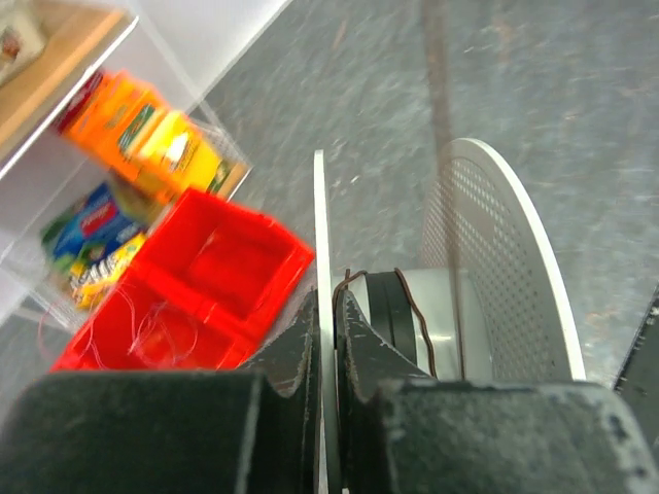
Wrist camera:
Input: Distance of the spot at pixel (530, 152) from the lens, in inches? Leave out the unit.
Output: 19.3
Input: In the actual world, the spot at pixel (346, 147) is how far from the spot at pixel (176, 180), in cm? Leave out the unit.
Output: 23.2
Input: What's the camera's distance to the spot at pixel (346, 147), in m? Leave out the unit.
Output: 0.570
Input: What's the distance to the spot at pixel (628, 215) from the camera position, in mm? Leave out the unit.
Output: 426
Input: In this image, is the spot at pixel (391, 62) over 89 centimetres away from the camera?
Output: No
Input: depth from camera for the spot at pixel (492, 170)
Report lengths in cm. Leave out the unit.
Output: 15.5
